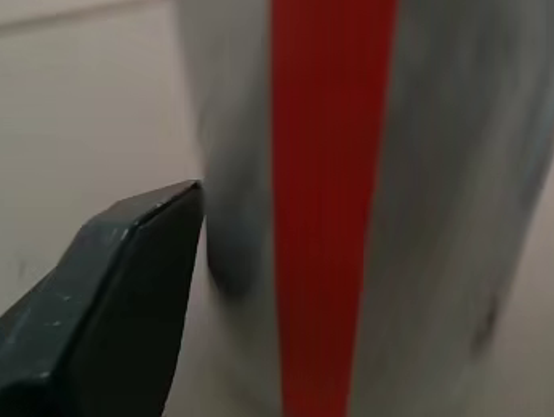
What is the distance between the camera and the spot at pixel (356, 398)?
(A) 2.7 cm
(B) 9.0 cm
(C) 5.0 cm
B
Find out if the spot at pixel (369, 125) is farther than 10 cm from the camera
(A) Yes
(B) No
B
Q: distance between the spot at pixel (468, 371) and the spot at pixel (369, 125)?
(A) 54.2 cm
(B) 12.0 cm
(C) 25.5 cm
(D) 5.6 cm
D
Depth of the spot at pixel (369, 137) from the viewer?
(A) 6.4 cm
(B) 9.8 cm
A
How far is the spot at pixel (264, 294) from me, looking through this camera?
(A) 8.1 cm
(B) 5.6 cm
A
Estimate depth: the spot at pixel (468, 371).
(A) 4.5 cm
(B) 6.7 cm
(C) 10.2 cm
C
Please tell me the depth of the spot at pixel (301, 398) as seen from the camera.
(A) 2.0 cm
(B) 9.2 cm
(C) 4.3 cm
B
how far apart the spot at pixel (301, 398) and the spot at pixel (369, 137)
(A) 4.4 cm
(B) 1.1 cm
(C) 2.2 cm
(D) 0.5 cm
A
